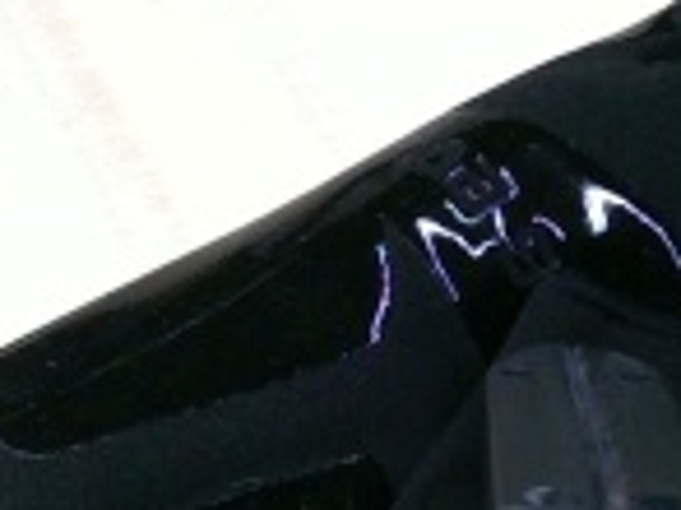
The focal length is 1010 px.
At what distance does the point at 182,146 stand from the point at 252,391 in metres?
0.053

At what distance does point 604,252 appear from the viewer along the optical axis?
0.359 ft

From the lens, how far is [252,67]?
15.0 cm

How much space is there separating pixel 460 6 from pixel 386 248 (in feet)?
0.182

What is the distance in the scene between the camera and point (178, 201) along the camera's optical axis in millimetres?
141

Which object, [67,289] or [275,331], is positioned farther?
[67,289]

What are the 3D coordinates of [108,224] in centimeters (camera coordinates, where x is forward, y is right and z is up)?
(14.0, -3.0, 0.4)

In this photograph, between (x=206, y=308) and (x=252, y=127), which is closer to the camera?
(x=206, y=308)

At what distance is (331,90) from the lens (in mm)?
146

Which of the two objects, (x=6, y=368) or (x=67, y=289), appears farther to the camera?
(x=67, y=289)

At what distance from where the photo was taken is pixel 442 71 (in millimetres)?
146

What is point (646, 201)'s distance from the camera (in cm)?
11.1

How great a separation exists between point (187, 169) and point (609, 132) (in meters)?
0.058

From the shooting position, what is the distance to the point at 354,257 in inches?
4.32

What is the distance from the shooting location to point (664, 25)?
13.4 cm

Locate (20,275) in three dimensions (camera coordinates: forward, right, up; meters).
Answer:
(0.138, -0.041, -0.003)

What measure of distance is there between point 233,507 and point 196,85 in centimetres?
7.1

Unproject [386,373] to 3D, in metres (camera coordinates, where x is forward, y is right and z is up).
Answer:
(0.103, 0.005, -0.012)

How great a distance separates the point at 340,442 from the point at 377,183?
0.032 m

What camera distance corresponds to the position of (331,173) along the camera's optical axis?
13.6cm
